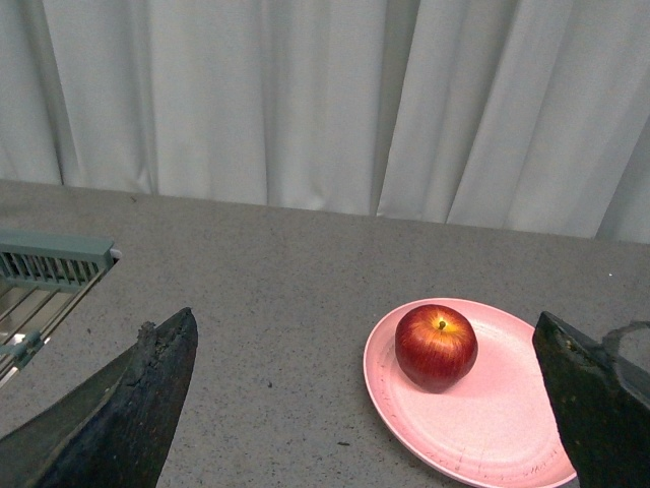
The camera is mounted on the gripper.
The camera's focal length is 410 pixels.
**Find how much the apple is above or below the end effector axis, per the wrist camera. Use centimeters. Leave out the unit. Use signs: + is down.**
19.9

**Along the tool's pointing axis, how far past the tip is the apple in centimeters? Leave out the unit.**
20.5

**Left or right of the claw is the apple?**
right

